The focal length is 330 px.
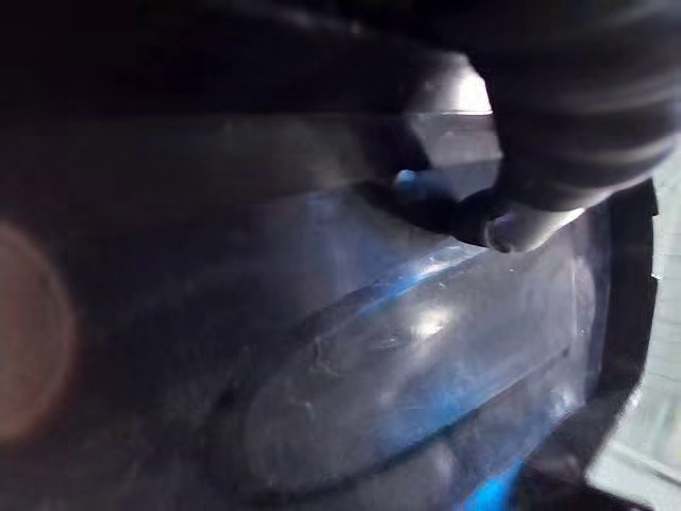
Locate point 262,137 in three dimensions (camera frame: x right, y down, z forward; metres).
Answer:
(-0.017, -0.028, 0.068)

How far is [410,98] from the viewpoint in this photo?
0.082 metres

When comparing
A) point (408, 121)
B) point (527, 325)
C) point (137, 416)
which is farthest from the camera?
point (527, 325)

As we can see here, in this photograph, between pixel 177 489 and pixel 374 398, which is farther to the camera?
pixel 374 398

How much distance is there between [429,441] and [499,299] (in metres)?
0.056

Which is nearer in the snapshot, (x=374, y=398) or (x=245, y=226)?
(x=245, y=226)

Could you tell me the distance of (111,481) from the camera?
0.061 meters

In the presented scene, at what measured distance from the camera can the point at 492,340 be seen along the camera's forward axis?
125 millimetres

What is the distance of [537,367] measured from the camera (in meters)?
0.145

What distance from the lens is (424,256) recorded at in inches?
3.82

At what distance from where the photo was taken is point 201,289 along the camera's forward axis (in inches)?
2.61

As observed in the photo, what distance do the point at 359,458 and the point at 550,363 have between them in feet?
0.351

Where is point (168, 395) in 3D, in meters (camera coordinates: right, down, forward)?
(-0.035, 0.024, 0.065)

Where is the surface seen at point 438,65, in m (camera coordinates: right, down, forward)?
(0.021, -0.048, 0.077)

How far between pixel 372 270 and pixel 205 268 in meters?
0.042

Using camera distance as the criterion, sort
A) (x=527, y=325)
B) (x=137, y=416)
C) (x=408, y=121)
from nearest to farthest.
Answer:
1. (x=137, y=416)
2. (x=408, y=121)
3. (x=527, y=325)

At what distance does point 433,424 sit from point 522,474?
49mm

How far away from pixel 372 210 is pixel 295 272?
0.086 feet

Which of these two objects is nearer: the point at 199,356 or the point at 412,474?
the point at 199,356

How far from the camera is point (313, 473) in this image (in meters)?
0.085

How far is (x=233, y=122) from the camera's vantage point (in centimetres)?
6.4

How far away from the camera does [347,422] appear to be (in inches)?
3.56

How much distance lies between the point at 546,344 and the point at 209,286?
5.69 inches
